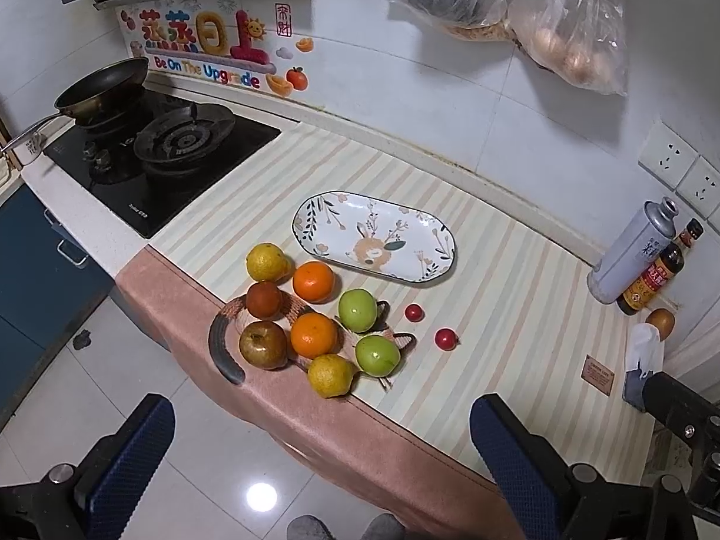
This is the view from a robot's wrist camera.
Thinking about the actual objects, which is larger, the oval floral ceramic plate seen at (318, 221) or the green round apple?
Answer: the oval floral ceramic plate
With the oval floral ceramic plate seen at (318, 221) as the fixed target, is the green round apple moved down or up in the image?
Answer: up
